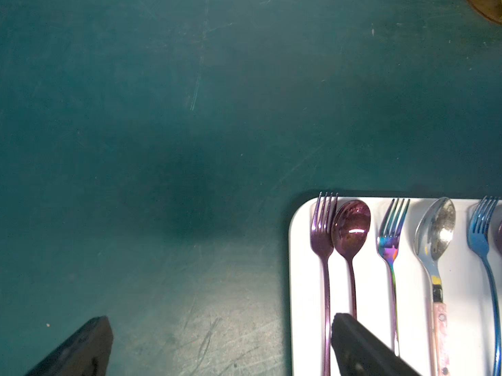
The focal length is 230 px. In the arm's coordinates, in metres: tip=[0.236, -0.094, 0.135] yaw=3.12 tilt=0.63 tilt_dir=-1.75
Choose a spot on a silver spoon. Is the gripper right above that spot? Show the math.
Silver spoon: at (434, 234)
Spot straight below the gripper: (207, 262)
Error right in the image ≈ 0.227 m
Error up in the image ≈ 0.025 m
Image right, in the arm's axes = (cos(yaw), sin(yaw)) = (cos(3.12), sin(3.12)) = (-1.000, 0.022)
Image up, in the arm's axes = (-sin(yaw), cos(yaw)) = (-0.022, -1.000)
Move = error right * image right + error up * image up = 0.227 * (-1.000, 0.022) + 0.025 * (-0.022, -1.000) = (-0.228, -0.020) m
Goal = tip + move = (0.236, -0.094) + (-0.228, -0.020) = (0.008, -0.114) m
Distance to move = sqrt((-0.228)^2 + (-0.020)^2) = 0.229 m
Lined up (within 0.02 m)? 0.229 >= 0.02, so no
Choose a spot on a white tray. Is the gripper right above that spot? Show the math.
White tray: at (465, 285)
Spot straight below the gripper: (207, 262)
Error right in the image ≈ 0.273 m
Error up in the image ≈ -0.025 m
Image right, in the arm's axes = (cos(yaw), sin(yaw)) = (cos(3.12), sin(3.12)) = (-1.000, 0.022)
Image up, in the arm's axes = (-sin(yaw), cos(yaw)) = (-0.022, -1.000)
Move = error right * image right + error up * image up = 0.273 * (-1.000, 0.022) + (-0.025) * (-0.022, -1.000) = (-0.272, 0.031) m
Goal = tip + move = (0.236, -0.094) + (-0.272, 0.031) = (-0.036, -0.063) m
Distance to move = sqrt((-0.272)^2 + 0.031^2) = 0.274 m
Lined up (within 0.02 m)? 0.274 >= 0.02, so no
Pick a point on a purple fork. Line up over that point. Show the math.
Purple fork: at (327, 201)
Spot straight below the gripper: (207, 262)
Error right in the image ≈ 0.120 m
Error up in the image ≈ 0.055 m
Image right, in the arm's axes = (cos(yaw), sin(yaw)) = (cos(3.12), sin(3.12)) = (-1.000, 0.022)
Image up, in the arm's axes = (-sin(yaw), cos(yaw)) = (-0.022, -1.000)
Move = error right * image right + error up * image up = 0.120 * (-1.000, 0.022) + 0.055 * (-0.022, -1.000) = (-0.121, -0.052) m
Goal = tip + move = (0.236, -0.094) + (-0.121, -0.052) = (0.115, -0.146) m
Distance to move = sqrt((-0.121)^2 + (-0.052)^2) = 0.132 m
Lined up already (within 0.02 m)? 0.132 >= 0.02, so no
